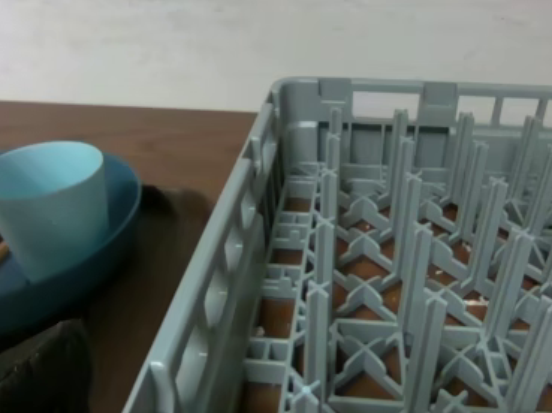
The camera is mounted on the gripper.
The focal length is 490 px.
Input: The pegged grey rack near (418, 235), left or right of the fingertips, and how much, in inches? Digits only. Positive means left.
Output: -2.2
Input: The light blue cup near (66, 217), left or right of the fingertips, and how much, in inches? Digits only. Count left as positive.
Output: +6.1
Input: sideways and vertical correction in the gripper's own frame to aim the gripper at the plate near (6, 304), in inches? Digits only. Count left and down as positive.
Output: [+7.1, +4.2]
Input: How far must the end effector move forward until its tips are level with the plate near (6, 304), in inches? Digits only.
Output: 5.9
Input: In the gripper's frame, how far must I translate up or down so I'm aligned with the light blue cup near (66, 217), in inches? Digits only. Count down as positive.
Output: +2.8
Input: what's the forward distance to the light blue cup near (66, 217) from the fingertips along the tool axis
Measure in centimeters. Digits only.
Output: 18.8
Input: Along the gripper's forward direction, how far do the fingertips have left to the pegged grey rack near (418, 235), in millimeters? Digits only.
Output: 158
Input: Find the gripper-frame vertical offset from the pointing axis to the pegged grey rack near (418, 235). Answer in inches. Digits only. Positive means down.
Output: +2.5
